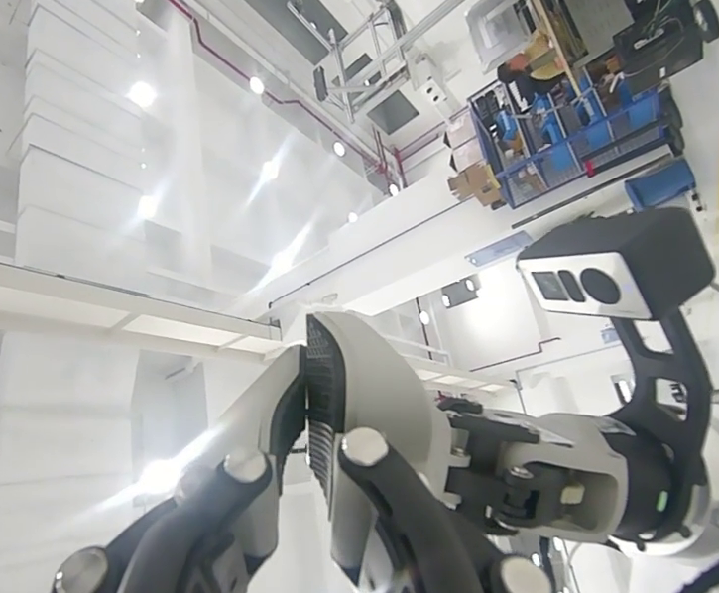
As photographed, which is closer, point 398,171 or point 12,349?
point 12,349

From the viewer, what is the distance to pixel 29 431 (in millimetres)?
2522

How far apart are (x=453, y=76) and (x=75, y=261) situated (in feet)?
16.105

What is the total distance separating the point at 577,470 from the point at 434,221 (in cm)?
410.8

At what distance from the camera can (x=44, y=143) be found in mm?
3199

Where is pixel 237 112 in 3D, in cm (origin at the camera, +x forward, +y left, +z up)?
(628.7, 175.8, 253.4)

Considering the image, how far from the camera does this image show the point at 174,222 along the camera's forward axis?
14.702 feet

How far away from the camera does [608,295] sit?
204mm

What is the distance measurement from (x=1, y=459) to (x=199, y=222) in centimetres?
275.1

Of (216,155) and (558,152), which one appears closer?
(558,152)

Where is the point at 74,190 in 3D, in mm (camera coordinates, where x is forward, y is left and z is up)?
(3209, 2190, 798)

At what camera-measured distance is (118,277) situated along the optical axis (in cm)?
316.4

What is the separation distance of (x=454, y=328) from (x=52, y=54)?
601.0 centimetres

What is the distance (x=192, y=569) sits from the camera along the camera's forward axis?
6.7 cm

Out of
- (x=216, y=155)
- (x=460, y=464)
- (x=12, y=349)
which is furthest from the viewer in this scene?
(x=216, y=155)

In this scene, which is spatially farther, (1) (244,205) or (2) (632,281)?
(1) (244,205)

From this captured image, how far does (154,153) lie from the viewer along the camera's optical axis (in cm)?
492.8

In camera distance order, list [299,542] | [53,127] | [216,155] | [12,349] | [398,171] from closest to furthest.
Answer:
[12,349] < [53,127] < [299,542] < [216,155] < [398,171]

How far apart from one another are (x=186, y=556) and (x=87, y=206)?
12.611ft

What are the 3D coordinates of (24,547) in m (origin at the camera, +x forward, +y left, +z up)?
(2.260, 2.008, -1.505)

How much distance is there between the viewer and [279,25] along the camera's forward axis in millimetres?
6567

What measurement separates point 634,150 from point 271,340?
9.807 ft

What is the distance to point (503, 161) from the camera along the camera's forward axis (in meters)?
3.619
